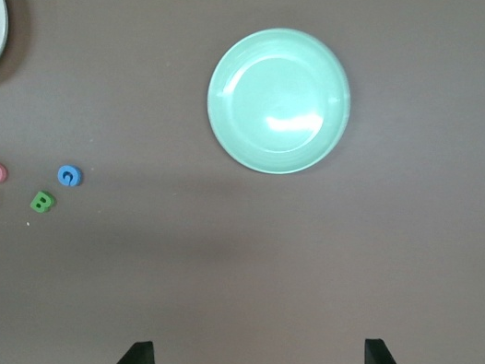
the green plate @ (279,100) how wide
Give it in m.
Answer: 0.201 metres
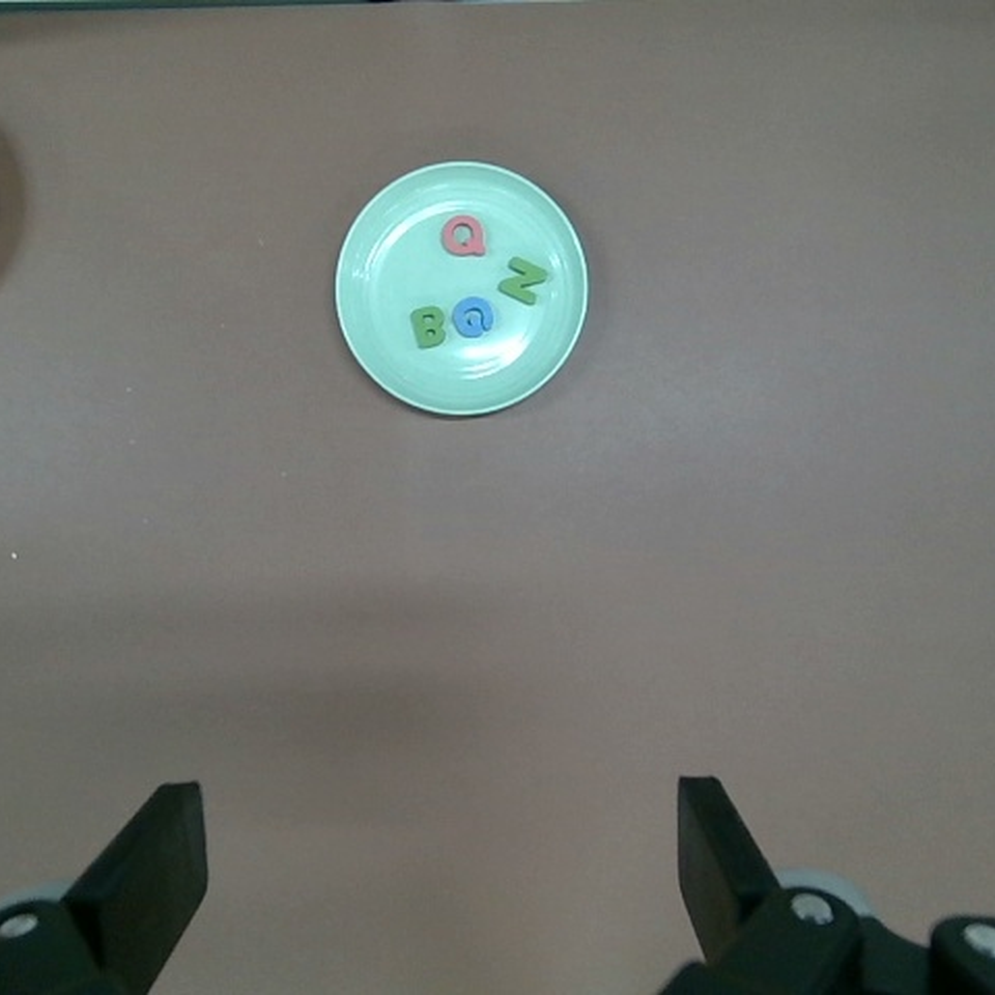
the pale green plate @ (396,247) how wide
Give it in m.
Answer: 0.199 metres
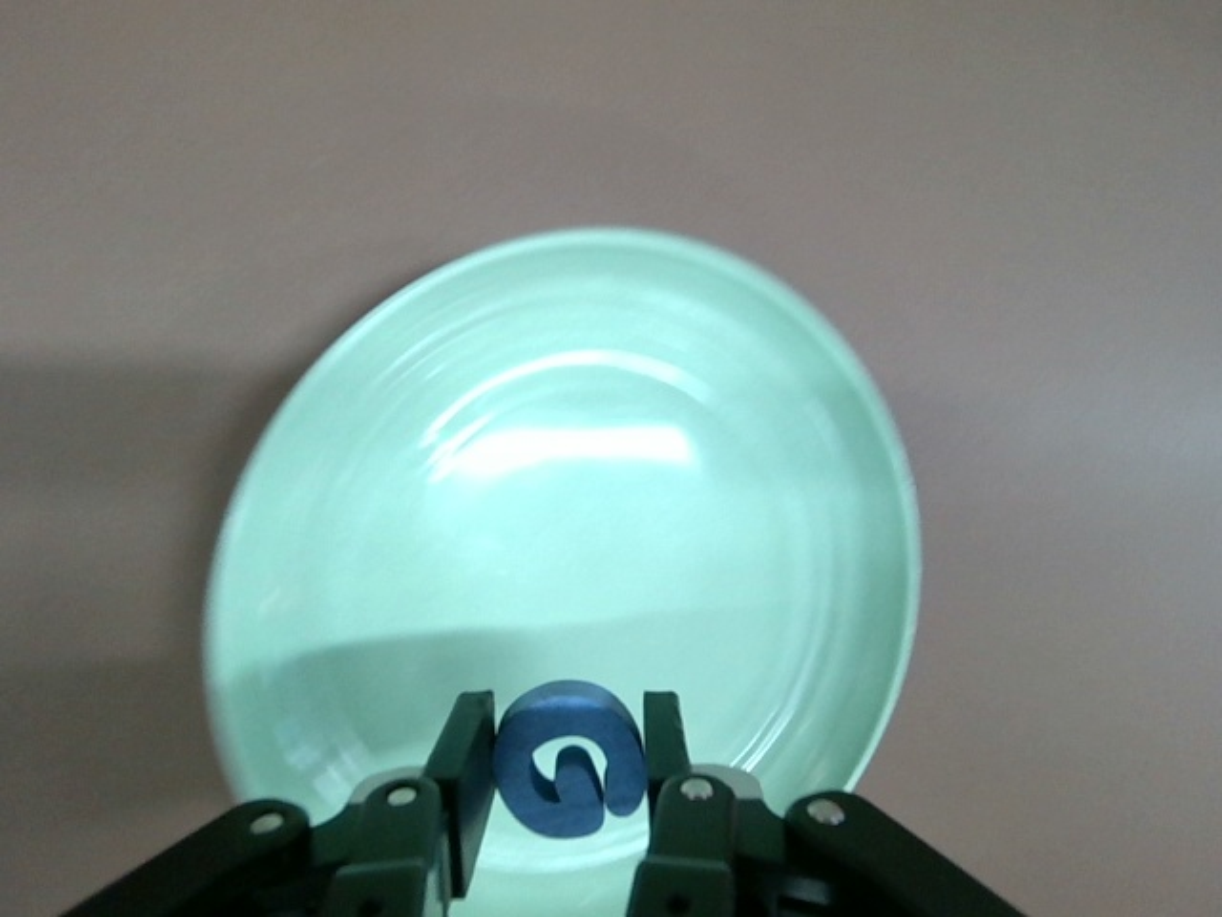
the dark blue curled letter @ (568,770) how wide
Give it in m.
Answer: 0.028 metres
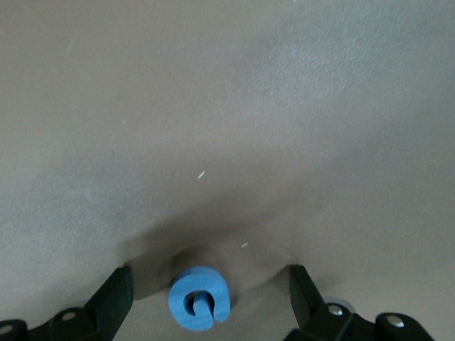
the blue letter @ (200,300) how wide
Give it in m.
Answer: 0.032 metres
